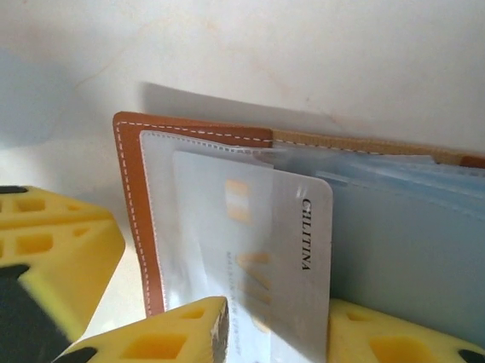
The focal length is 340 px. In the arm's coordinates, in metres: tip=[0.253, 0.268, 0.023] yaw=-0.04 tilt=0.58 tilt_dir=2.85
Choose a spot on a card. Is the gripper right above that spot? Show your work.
Card: at (255, 235)
Spot straight below the gripper: (275, 312)
Offset right in the image ≈ -0.005 m
Offset up in the image ≈ 0.023 m
Image right, in the arm's axes = (cos(yaw), sin(yaw)) = (cos(-0.04), sin(-0.04)) = (0.999, -0.040)
Image up, in the arm's axes = (-sin(yaw), cos(yaw)) = (0.040, 0.999)
Move = offset right × image right + offset up × image up = -0.005 × (0.999, -0.040) + 0.023 × (0.040, 0.999) = (-0.004, 0.023) m
Target = tip + move = (0.253, 0.268) + (-0.004, 0.023) = (0.249, 0.291) m
Length of the move = √((-0.004)² + 0.023²) = 0.023 m
Lined up (within 0.02 m)? 0.023 ≥ 0.02, so no
